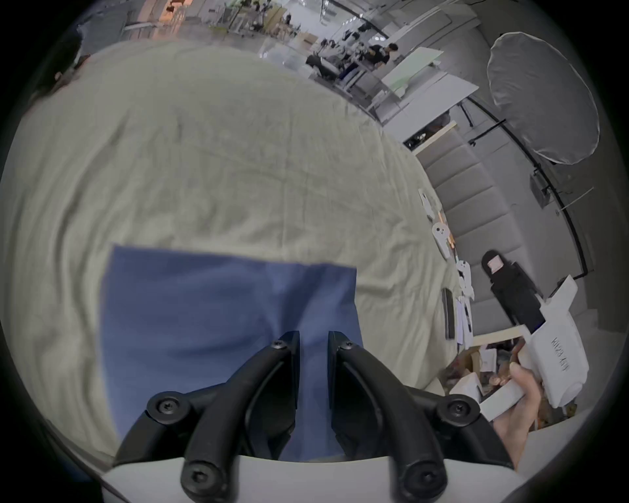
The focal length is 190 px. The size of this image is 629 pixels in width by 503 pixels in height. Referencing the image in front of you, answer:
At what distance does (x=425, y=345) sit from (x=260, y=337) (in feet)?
1.169

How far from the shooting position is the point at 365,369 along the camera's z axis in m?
0.068

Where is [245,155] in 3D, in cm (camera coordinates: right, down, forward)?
(-10.0, -13.9, 23.4)

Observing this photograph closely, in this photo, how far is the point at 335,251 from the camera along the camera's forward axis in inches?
10.45

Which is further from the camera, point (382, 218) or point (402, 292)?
point (382, 218)

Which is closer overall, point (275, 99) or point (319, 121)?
point (275, 99)

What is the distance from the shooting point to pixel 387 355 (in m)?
0.255

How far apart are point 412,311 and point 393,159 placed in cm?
60.0

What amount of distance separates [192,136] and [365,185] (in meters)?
0.358

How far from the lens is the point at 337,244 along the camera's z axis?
0.895 feet

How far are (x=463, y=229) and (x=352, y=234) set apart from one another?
2.507ft

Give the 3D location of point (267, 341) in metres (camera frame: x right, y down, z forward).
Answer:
(-0.044, 0.083, 0.159)

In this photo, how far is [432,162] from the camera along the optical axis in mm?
883

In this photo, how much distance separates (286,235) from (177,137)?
21.1 cm

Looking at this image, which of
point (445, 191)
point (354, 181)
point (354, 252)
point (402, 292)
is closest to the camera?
point (354, 252)

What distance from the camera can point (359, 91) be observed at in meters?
3.476

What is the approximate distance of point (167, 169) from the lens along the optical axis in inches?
6.29

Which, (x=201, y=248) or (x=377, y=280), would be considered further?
(x=377, y=280)

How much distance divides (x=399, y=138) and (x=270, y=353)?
125.05 inches

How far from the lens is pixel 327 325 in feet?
0.658

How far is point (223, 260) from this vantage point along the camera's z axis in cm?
16.9

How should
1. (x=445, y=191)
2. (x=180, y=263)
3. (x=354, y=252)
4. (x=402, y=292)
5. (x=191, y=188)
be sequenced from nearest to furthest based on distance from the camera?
(x=180, y=263) → (x=191, y=188) → (x=354, y=252) → (x=402, y=292) → (x=445, y=191)

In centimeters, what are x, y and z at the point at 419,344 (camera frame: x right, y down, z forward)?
(21.5, 19.0, 31.6)
